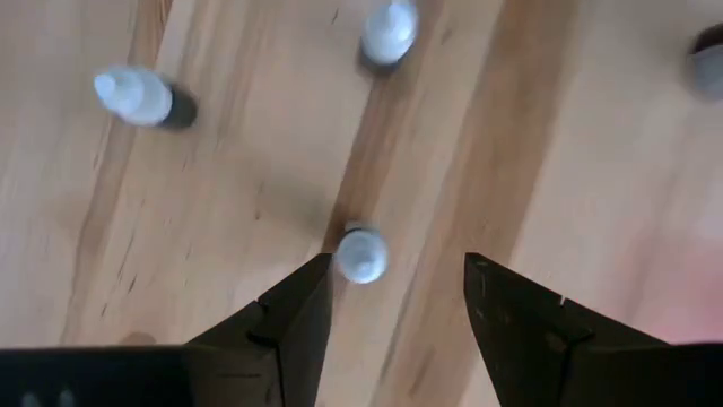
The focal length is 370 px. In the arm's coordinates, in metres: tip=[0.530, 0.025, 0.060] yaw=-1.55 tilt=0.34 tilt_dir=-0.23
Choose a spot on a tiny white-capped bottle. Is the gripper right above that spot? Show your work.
Tiny white-capped bottle: at (362, 254)
Spot straight below the gripper: (392, 255)
Gap right in the picture ~ -0.011 m
Gap up in the picture ~ 0.001 m
Picture right, in the arm's axes = (cos(yaw), sin(yaw)) = (cos(-1.55), sin(-1.55)) = (0.021, -1.000)
Picture up, in the arm's axes = (-sin(yaw), cos(yaw)) = (1.000, 0.021)
Move = gap right * picture right + gap up * picture up = -0.011 * (0.021, -1.000) + 0.001 * (1.000, 0.021) = (0.001, 0.011) m
Goal = tip + move = (0.530, 0.025) + (0.001, 0.011) = (0.531, 0.036) m
Distance to move = sqrt(0.001**2 + 0.011**2) = 0.011 m
Lined up (within 0.02 m)? 0.011 < 0.02, so yes
